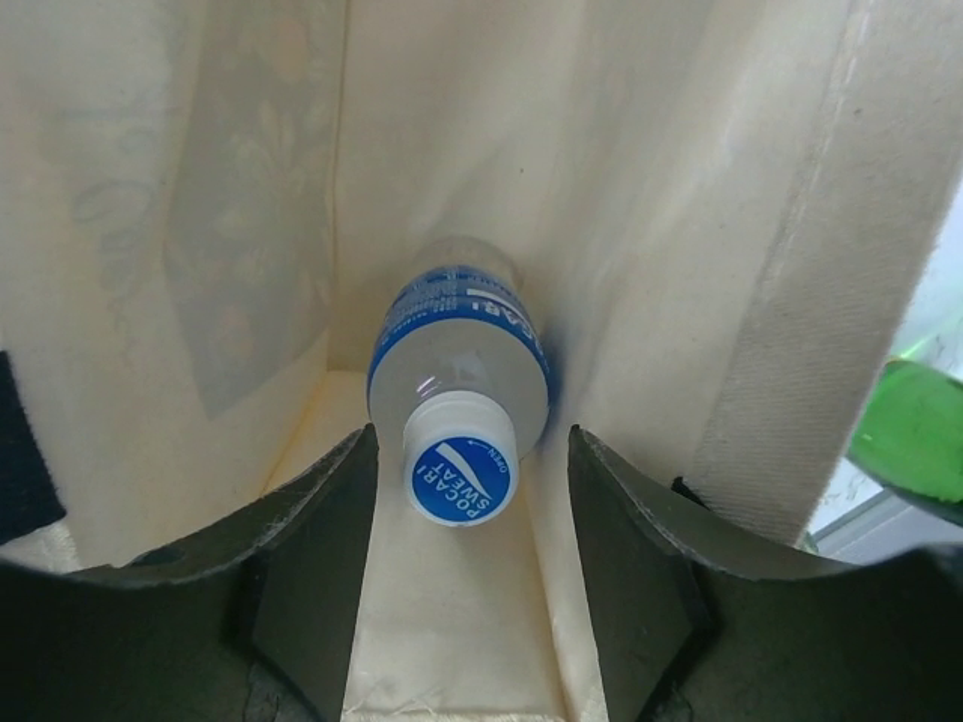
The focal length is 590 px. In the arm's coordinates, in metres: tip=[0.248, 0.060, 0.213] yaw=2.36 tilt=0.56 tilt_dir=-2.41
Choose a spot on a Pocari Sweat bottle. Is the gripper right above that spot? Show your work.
Pocari Sweat bottle: pixel (459, 369)
Where the gripper would land: (471, 444)
Error right in the image: about -0.002 m
Error up in the image: about 0.009 m
Image right, in the arm's axes = (cos(yaw), sin(yaw)) = (cos(2.36), sin(2.36)) = (-0.710, 0.704)
Image up, in the arm's axes = (-sin(yaw), cos(yaw)) = (-0.704, -0.710)
Move = error right * image right + error up * image up = -0.002 * (-0.710, 0.704) + 0.009 * (-0.704, -0.710) = (-0.005, -0.008) m
New position = tip + move = (0.248, 0.060) + (-0.005, -0.008) = (0.243, 0.052) m
Distance to move = sqrt((-0.005)^2 + (-0.008)^2) = 0.009 m
Lined up (within 0.02 m)? 0.009 < 0.02, so yes
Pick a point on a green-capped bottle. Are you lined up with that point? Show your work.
Green-capped bottle: pixel (908, 439)
Where the gripper would land: (471, 444)
Error right in the image: about 0.221 m
Error up in the image: about -0.060 m
Image right, in the arm's axes = (cos(yaw), sin(yaw)) = (cos(2.36), sin(2.36)) = (-0.710, 0.704)
Image up, in the arm's axes = (-sin(yaw), cos(yaw)) = (-0.704, -0.710)
Move = error right * image right + error up * image up = 0.221 * (-0.710, 0.704) + (-0.060) * (-0.704, -0.710) = (-0.115, 0.198) m
New position = tip + move = (0.248, 0.060) + (-0.115, 0.198) = (0.133, 0.258) m
Distance to move = sqrt((-0.115)^2 + 0.198^2) = 0.229 m
Lined up (within 0.02 m)? 0.229 >= 0.02, so no
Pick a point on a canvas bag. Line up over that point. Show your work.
Canvas bag: pixel (713, 184)
Where the gripper would land: (471, 444)
Error right in the image: about 0.053 m
Error up in the image: about 0.063 m
Image right, in the arm's axes = (cos(yaw), sin(yaw)) = (cos(2.36), sin(2.36)) = (-0.710, 0.704)
Image up, in the arm's axes = (-sin(yaw), cos(yaw)) = (-0.704, -0.710)
Move = error right * image right + error up * image up = 0.053 * (-0.710, 0.704) + 0.063 * (-0.704, -0.710) = (-0.082, -0.007) m
New position = tip + move = (0.248, 0.060) + (-0.082, -0.007) = (0.166, 0.053) m
Distance to move = sqrt((-0.082)^2 + (-0.007)^2) = 0.082 m
Already lined up (within 0.02 m)? 0.082 >= 0.02, so no
